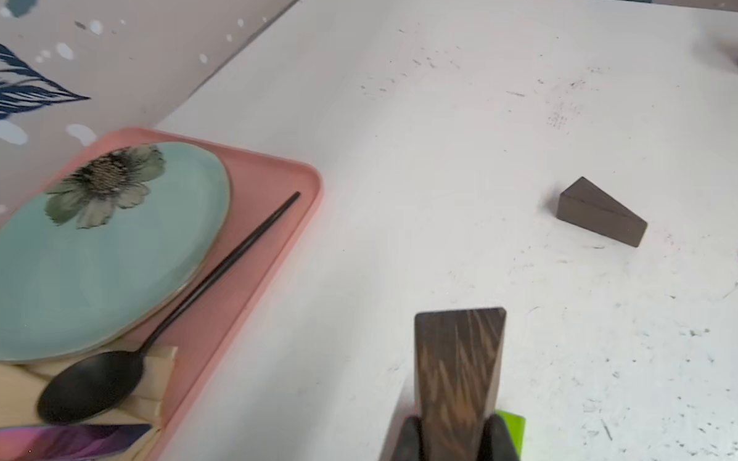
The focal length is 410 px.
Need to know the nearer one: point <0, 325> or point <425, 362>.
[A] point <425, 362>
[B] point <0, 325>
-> [A] point <425, 362>
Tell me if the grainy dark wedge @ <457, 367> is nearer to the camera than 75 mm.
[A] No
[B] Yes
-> [A] No
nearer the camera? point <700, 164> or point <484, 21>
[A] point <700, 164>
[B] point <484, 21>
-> [A] point <700, 164>
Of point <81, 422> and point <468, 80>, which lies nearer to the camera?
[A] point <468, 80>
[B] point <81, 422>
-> [B] point <81, 422>
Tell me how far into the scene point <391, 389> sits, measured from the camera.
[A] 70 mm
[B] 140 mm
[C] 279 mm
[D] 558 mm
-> [C] 279 mm
